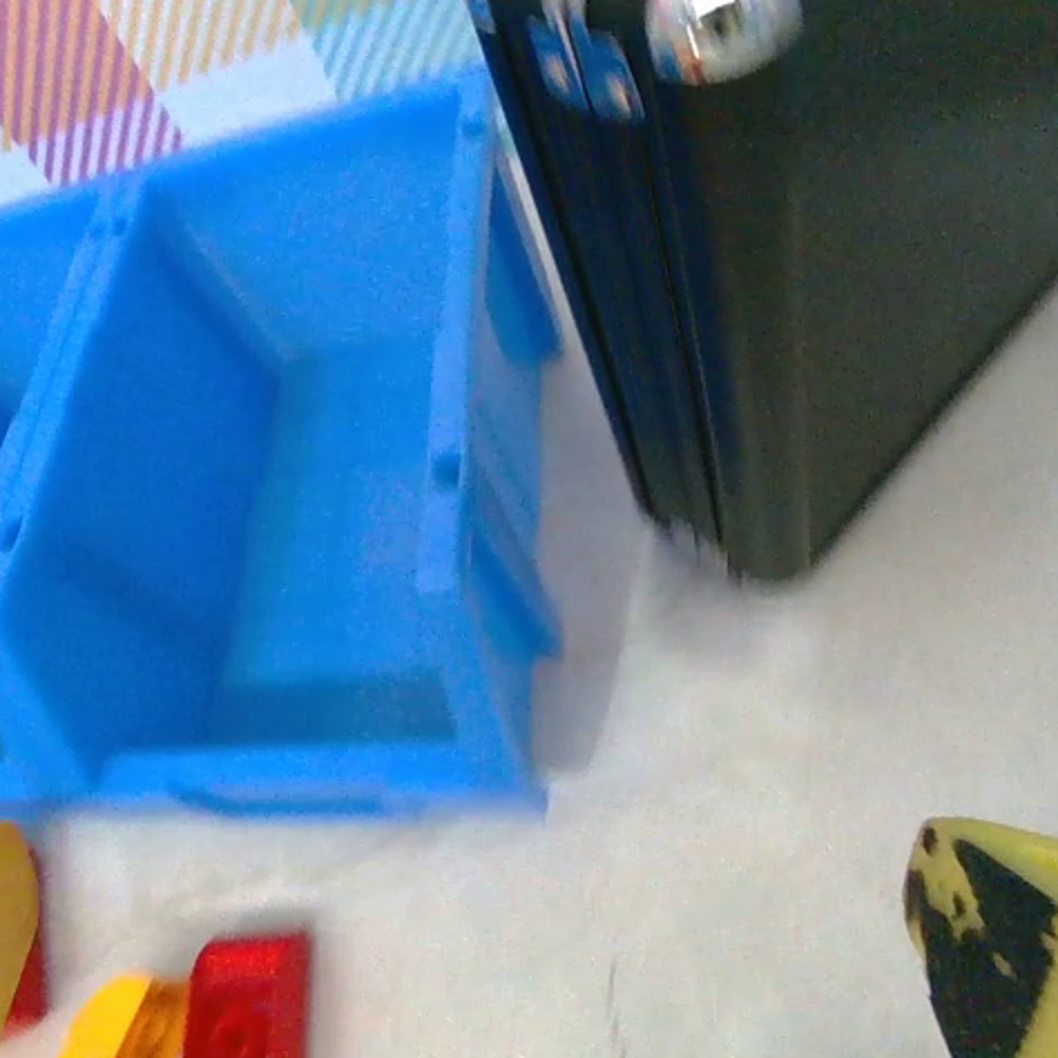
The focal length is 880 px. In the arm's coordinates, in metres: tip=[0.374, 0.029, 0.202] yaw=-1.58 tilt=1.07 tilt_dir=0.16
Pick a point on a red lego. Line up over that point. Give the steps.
Red lego: pixel (246, 980)
Spot straight below the gripper: (675, 1017)
Gap right in the image ≈ -0.127 m
Gap up in the image ≈ 0.013 m
Image right, in the arm's axes = (cos(yaw), sin(yaw)) = (cos(-1.58), sin(-1.58)) = (-0.009, -1.000)
Image up, in the arm's axes = (-sin(yaw), cos(yaw)) = (1.000, -0.009)
Move = gap right · image right + gap up · image up = -0.127 · (-0.009, -1.000) + 0.013 · (1.000, -0.009) = (0.014, 0.127) m
New position = tip + move = (0.374, 0.029) + (0.014, 0.127) = (0.388, 0.156) m
Distance to move = √(0.014² + 0.127²) = 0.128 m
Lined up before the move (within 0.02 m)? 0.128 ≥ 0.02, so no
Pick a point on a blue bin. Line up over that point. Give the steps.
Blue bin: pixel (246, 590)
Spot straight below the gripper: (675, 1017)
Gap right in the image ≈ -0.152 m
Gap up in the image ≈ 0.162 m
Image right, in the arm's axes = (cos(yaw), sin(yaw)) = (cos(-1.58), sin(-1.58)) = (-0.009, -1.000)
Image up, in the arm's axes = (-sin(yaw), cos(yaw)) = (1.000, -0.009)
Move = gap right · image right + gap up · image up = -0.152 · (-0.009, -1.000) + 0.162 · (1.000, -0.009) = (0.163, 0.151) m
New position = tip + move = (0.374, 0.029) + (0.163, 0.151) = (0.537, 0.180) m
Distance to move = √(0.163² + 0.151²) = 0.222 m
Lined up before the move (within 0.02 m)? 0.222 ≥ 0.02, so no
